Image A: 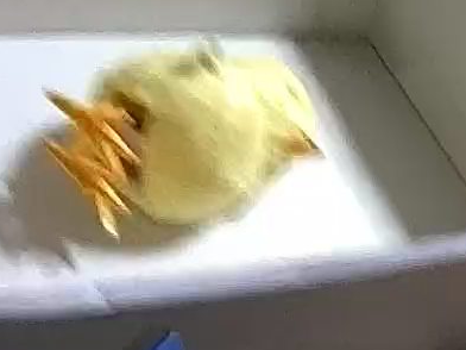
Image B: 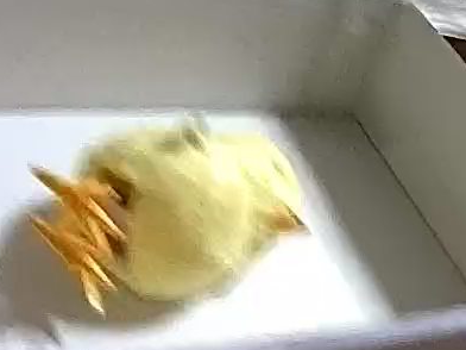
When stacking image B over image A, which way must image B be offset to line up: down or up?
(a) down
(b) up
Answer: (b)
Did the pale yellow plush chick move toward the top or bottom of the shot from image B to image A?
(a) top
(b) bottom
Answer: (a)
